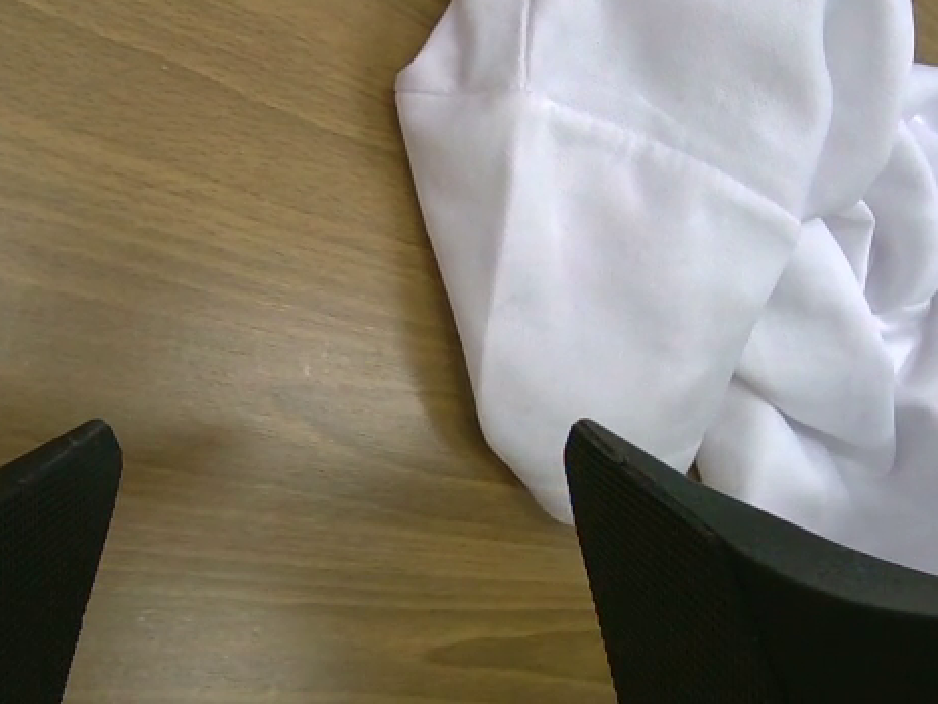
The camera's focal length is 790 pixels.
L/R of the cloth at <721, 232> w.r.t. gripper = Right.
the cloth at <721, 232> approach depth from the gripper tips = 8.8 cm.
